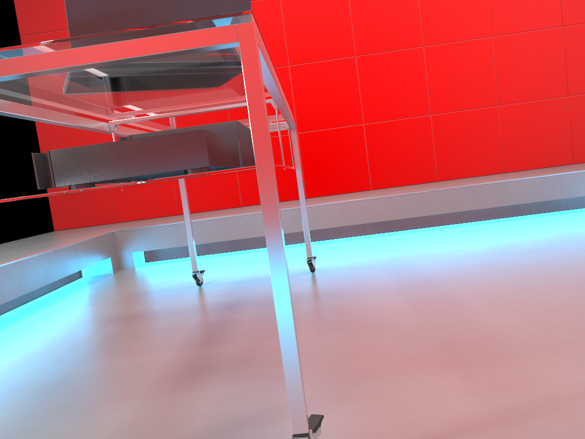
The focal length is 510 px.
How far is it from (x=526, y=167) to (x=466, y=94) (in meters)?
0.71

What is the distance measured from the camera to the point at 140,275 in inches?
112

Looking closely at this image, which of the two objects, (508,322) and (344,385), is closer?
(344,385)

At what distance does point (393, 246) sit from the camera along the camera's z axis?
107 inches

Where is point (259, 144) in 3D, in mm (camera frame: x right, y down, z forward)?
(-47, -105, 717)

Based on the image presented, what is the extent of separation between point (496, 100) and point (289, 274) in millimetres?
2360

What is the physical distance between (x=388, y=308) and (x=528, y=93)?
2.84 meters

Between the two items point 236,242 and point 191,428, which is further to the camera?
point 236,242

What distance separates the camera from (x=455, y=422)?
2.87 ft

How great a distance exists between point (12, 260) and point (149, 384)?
3.95 ft

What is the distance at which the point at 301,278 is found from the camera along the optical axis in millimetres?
2210

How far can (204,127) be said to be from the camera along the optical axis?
4.99 feet

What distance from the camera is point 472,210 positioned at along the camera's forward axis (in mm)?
3230

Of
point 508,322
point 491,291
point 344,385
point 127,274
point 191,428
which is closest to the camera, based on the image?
point 191,428

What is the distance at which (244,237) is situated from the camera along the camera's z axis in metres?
3.11

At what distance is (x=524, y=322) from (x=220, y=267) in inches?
69.1

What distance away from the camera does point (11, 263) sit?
2085 mm

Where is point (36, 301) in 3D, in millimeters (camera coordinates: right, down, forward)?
(-1260, 403, 2491)

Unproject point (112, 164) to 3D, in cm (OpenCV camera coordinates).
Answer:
(-37, -11, 104)

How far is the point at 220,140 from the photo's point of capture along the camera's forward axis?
1.20 meters

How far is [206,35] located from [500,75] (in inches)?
139

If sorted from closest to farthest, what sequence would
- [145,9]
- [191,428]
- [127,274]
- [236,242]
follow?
[145,9], [191,428], [127,274], [236,242]

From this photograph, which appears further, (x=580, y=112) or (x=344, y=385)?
(x=580, y=112)
